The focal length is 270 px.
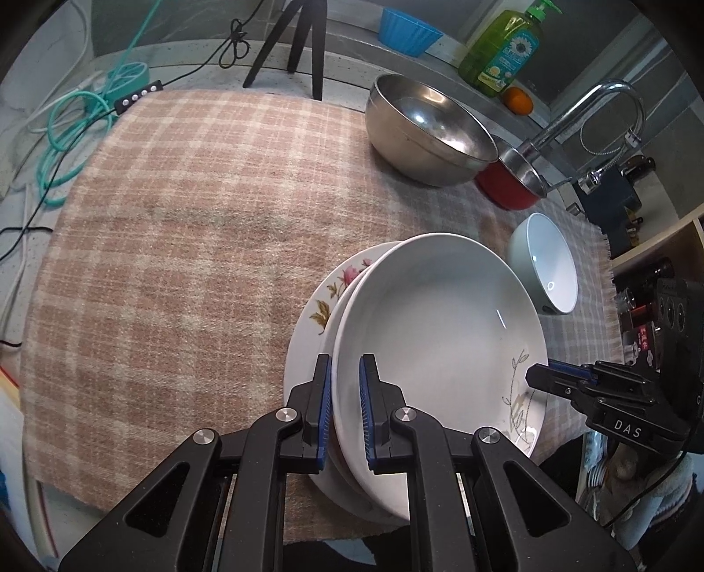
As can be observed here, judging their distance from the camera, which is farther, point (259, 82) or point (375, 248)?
point (259, 82)

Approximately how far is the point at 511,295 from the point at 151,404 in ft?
0.84

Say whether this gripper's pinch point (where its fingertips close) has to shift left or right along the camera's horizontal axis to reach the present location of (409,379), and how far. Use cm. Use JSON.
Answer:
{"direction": "right", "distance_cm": 3.7}

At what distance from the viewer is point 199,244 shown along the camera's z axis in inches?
6.54

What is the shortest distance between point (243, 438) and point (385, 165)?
260 millimetres

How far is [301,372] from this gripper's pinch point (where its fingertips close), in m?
0.03

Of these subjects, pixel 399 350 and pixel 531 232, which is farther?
pixel 531 232

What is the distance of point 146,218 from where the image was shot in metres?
0.16

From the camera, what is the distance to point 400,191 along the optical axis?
0.24 meters

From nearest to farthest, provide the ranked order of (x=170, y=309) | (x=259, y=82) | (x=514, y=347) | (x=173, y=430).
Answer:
(x=173, y=430), (x=170, y=309), (x=514, y=347), (x=259, y=82)

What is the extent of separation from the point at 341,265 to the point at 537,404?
182 millimetres

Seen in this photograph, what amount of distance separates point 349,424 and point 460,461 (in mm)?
58

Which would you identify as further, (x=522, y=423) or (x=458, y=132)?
(x=458, y=132)

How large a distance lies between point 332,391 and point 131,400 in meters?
0.13

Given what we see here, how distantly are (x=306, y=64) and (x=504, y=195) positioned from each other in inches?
14.22

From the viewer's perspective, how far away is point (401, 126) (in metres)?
0.18

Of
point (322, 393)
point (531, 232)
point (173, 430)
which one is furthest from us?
point (531, 232)

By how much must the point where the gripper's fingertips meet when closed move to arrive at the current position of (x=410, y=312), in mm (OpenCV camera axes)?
(38, -23, 28)

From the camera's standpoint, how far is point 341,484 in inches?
4.74

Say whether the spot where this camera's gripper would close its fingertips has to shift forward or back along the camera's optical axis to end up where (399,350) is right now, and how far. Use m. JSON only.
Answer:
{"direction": "forward", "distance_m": 0.021}

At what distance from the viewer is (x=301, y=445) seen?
0.07 m

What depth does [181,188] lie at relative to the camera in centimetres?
17.2

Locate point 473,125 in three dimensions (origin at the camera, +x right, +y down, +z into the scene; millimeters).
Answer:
(146, -195, 245)

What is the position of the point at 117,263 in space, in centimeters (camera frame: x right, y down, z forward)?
(-16.3, -2.1, 14.0)

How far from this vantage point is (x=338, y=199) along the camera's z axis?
0.21m

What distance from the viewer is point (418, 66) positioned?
327 mm

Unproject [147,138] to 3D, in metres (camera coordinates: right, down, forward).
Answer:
(-0.191, -0.147, 0.173)
